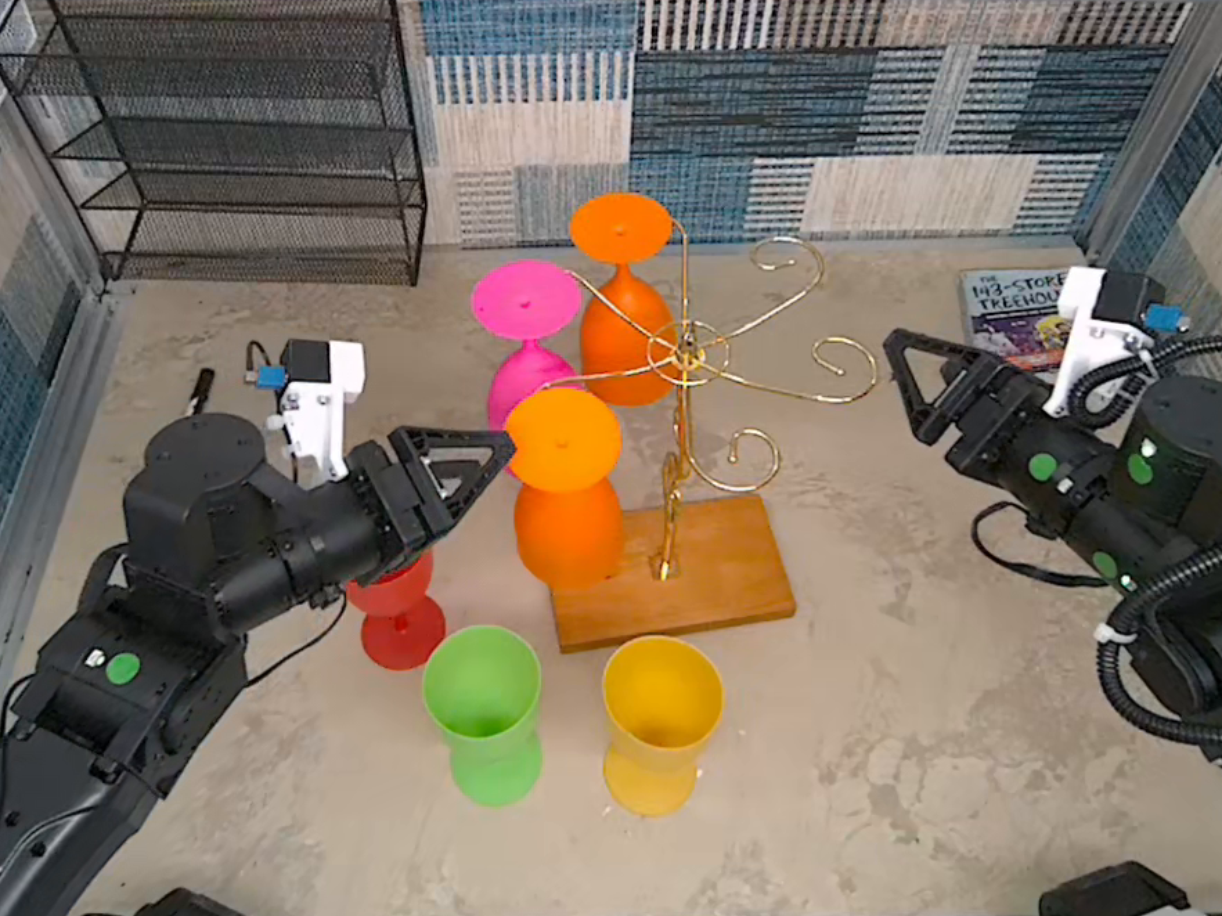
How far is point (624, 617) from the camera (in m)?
0.939
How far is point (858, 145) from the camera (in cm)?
118.3
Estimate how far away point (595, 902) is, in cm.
80.5
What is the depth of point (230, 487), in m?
0.498
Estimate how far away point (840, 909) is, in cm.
79.6
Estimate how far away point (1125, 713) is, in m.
0.508
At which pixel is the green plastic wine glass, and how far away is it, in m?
(483, 684), 0.793 m
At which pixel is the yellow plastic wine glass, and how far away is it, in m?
(663, 695), 0.792 m
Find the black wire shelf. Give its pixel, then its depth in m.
(209, 126), 1.125 m
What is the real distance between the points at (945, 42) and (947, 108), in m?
0.088
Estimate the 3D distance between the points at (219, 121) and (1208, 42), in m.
1.011
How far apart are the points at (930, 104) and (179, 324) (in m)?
0.861
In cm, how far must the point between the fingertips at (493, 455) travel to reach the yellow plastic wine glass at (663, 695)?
25.9
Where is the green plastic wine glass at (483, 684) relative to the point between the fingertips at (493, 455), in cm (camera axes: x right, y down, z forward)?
-1.5, 18.5, 12.4
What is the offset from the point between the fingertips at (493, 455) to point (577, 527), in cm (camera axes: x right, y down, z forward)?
5.5, 5.8, 7.1
